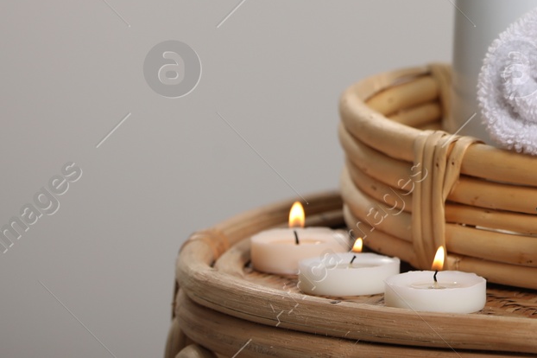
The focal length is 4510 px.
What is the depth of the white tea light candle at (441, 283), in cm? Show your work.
Edges: (386, 280), (486, 286)
Actual span ≈ 3.6 cm
Span in pixels = √((486 − 386)² + (286 − 280)²) = 100 px
Depth = focal length × actual span ÷ span in pixels = 4510 × 3.6 ÷ 100 = 162.4 cm
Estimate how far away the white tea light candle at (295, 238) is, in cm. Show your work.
Edges: (262, 272), (346, 231)
Actual span ≈ 3.5 cm
Span in pixels = √((346 − 262)² + (272 − 231)²) = 93 px
Depth = focal length × actual span ÷ span in pixels = 4510 × 3.5 ÷ 93 = 169.7 cm
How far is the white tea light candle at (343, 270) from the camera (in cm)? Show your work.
Edges: (298, 270), (399, 270)
Actual span ≈ 3.7 cm
Span in pixels = 399 − 298 = 101 px
Depth = focal length × actual span ÷ span in pixels = 4510 × 3.7 ÷ 101 = 165.2 cm
